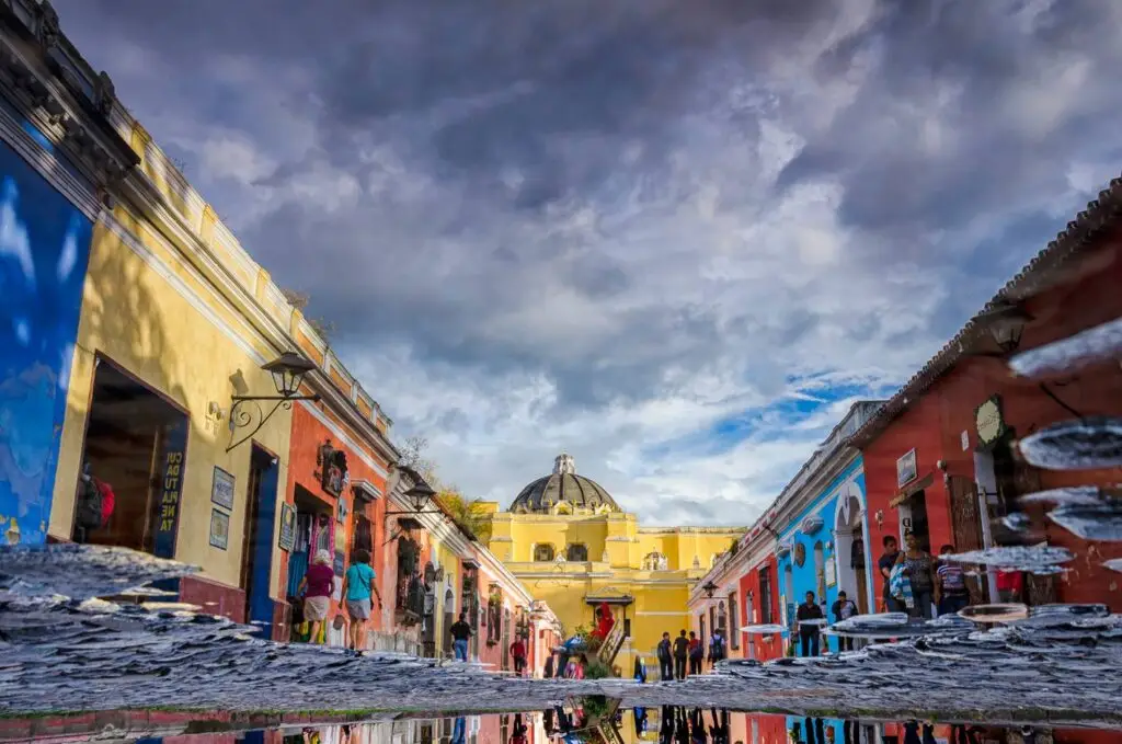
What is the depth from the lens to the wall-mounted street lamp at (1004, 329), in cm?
363.7
